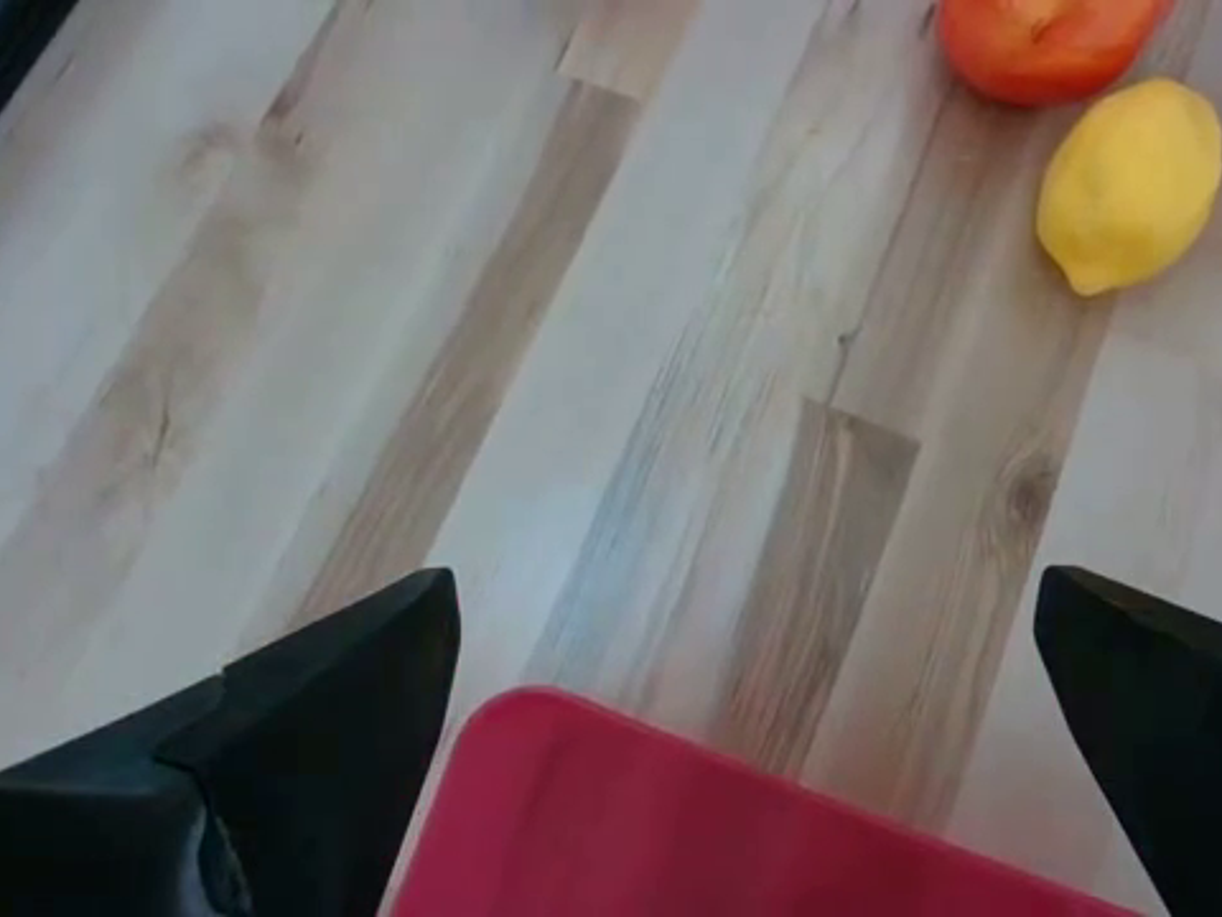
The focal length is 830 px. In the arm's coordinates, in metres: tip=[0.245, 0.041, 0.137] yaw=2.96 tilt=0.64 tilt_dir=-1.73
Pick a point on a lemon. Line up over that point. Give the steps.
Lemon: at (1136, 166)
Going straight down, the gripper lands at: (716, 671)
Offset right in the image ≈ 0.125 m
Offset up in the image ≈ 0.141 m
Image right, in the arm's axes = (cos(yaw), sin(yaw)) = (cos(2.96), sin(2.96)) = (-0.984, 0.181)
Image up, in the arm's axes = (-sin(yaw), cos(yaw)) = (-0.181, -0.984)
Move = offset right * image right + offset up * image up = 0.125 * (-0.984, 0.181) + 0.141 * (-0.181, -0.984) = (-0.149, -0.116) m
New position = tip + move = (0.245, 0.041) + (-0.149, -0.116) = (0.096, -0.075) m
Distance to move = sqrt((-0.149)^2 + (-0.116)^2) = 0.189 m
Lined up before the move (within 0.02 m)? 0.189 >= 0.02, so no
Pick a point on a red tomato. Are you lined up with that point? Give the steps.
Red tomato: at (1039, 52)
Going straight down, the gripper lands at: (716, 671)
Offset right in the image ≈ 0.102 m
Offset up in the image ≈ 0.185 m
Image right, in the arm's axes = (cos(yaw), sin(yaw)) = (cos(2.96), sin(2.96)) = (-0.984, 0.181)
Image up, in the arm's axes = (-sin(yaw), cos(yaw)) = (-0.181, -0.984)
Move = offset right * image right + offset up * image up = 0.102 * (-0.984, 0.181) + 0.185 * (-0.181, -0.984) = (-0.134, -0.164) m
New position = tip + move = (0.245, 0.041) + (-0.134, -0.164) = (0.111, -0.123) m
Distance to move = sqrt((-0.134)^2 + (-0.164)^2) = 0.212 m
Lined up (within 0.02 m)? 0.212 >= 0.02, so no
